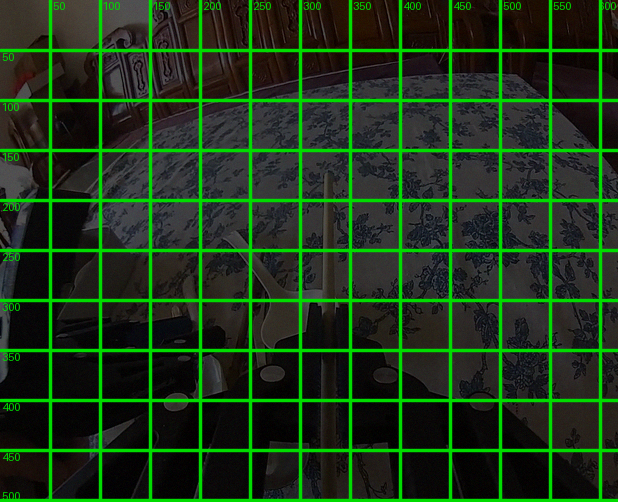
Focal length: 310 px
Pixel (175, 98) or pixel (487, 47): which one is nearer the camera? pixel (487, 47)
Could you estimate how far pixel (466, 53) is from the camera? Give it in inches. 23.3 inches
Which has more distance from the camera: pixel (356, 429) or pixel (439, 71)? pixel (439, 71)
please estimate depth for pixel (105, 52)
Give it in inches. 49.5 inches
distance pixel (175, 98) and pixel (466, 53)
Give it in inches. 53.5 inches
